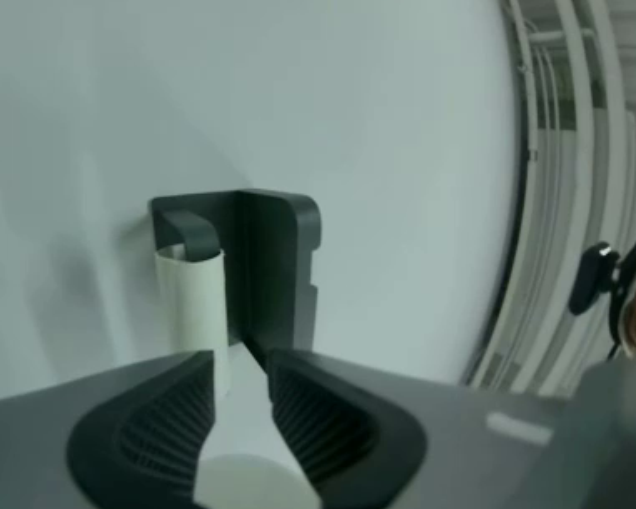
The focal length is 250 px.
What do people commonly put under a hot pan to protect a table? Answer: A trivet
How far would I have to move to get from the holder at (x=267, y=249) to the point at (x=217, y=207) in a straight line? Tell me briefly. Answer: ~6.1 centimeters
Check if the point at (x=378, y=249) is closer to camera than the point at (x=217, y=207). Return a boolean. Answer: False
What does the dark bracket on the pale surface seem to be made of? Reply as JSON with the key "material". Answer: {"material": "plastic"}
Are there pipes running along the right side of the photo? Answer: Yes, there are several pale pipes on the right side.
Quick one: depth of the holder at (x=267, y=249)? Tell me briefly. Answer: Looks like 18.7 centimeters.
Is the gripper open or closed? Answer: Open
